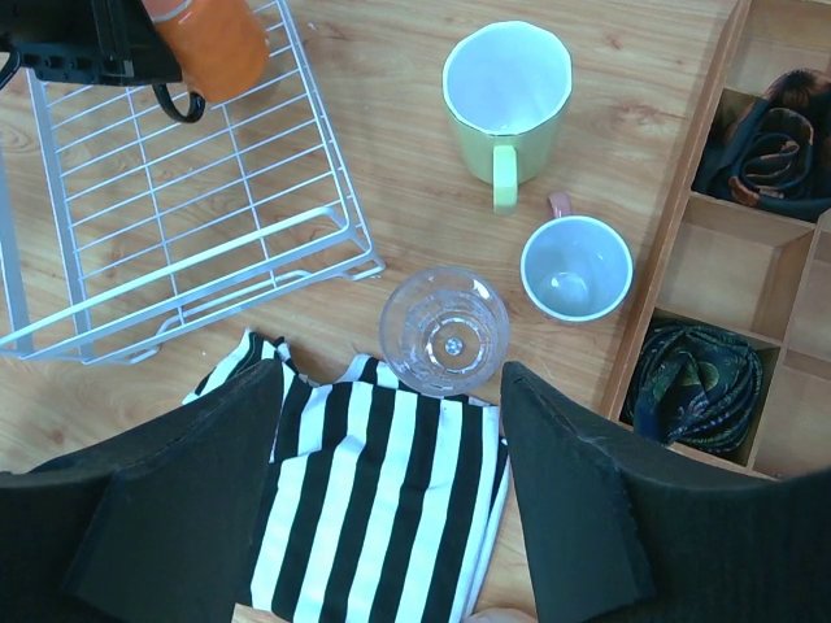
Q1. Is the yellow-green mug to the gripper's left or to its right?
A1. Right

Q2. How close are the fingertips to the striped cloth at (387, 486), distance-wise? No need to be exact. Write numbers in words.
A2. Twenty-seven centimetres

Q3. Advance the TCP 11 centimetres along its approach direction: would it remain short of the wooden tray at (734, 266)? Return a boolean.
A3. True

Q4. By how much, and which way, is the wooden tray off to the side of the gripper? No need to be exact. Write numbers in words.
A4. Twenty-five centimetres right

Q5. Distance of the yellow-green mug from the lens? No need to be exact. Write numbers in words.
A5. Thirty-seven centimetres

